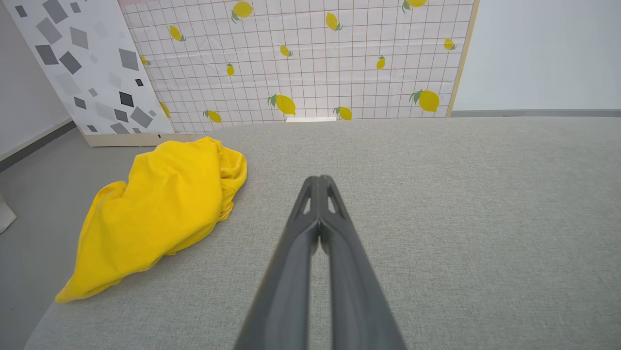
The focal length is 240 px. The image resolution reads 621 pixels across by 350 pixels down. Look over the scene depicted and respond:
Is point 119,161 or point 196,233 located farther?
point 119,161

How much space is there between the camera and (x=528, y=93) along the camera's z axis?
3.400ft

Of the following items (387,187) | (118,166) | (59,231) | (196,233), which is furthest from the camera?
(118,166)

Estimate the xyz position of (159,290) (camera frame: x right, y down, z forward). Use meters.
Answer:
(-0.153, 0.127, 0.232)

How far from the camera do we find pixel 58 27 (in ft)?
2.81

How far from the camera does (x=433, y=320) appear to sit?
193 millimetres

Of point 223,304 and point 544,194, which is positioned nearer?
point 223,304

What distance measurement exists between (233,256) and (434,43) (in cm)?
91.6

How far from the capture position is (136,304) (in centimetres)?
22.5

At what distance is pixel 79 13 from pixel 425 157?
4.140ft

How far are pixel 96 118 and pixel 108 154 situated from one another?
7.20 inches

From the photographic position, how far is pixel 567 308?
7.35 inches

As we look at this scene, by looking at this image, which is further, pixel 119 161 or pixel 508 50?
pixel 119 161

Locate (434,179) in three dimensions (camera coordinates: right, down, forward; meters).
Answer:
(0.165, 0.019, 0.312)

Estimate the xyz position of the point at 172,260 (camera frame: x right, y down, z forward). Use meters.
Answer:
(-0.152, 0.105, 0.256)

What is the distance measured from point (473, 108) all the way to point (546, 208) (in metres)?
1.02

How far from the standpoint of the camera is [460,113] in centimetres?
111.8

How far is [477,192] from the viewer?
0.29 m

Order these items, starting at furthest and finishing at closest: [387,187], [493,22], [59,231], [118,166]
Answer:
[118,166], [493,22], [59,231], [387,187]

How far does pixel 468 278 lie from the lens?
21.3 cm

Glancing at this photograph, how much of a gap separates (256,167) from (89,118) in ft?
4.07

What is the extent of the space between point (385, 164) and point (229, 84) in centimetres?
81.6

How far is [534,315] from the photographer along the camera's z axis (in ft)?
0.61
